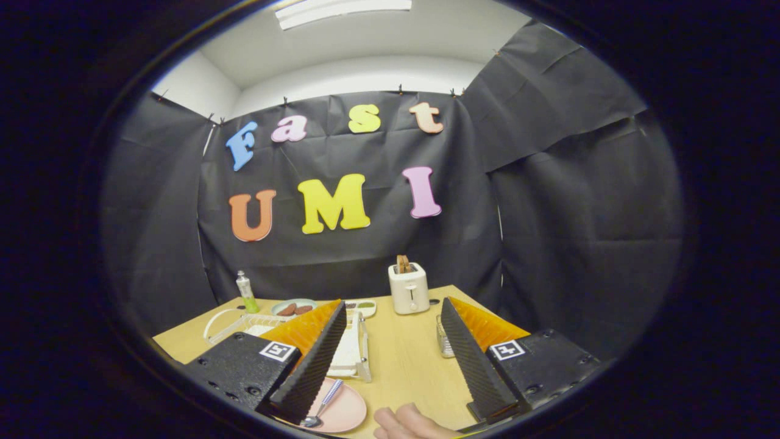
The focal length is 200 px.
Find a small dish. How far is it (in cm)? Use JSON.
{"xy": [362, 306], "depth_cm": 67.4}
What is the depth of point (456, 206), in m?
1.016
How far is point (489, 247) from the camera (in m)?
0.984
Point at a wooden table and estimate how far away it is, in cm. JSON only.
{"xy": [402, 366], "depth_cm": 31.5}
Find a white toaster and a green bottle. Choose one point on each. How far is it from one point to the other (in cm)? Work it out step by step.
White toaster: pixel (408, 288), depth ≈ 60.5 cm
Green bottle: pixel (247, 294), depth ≈ 59.4 cm
Difference across the image ≈ 67.2 cm
Depth difference = 60.5 - 59.4 = 1.1 cm
Distance = √(difference across the image² + depth difference²) = √(67.2² + 1.1²) = 67.2 cm
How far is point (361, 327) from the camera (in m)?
0.430
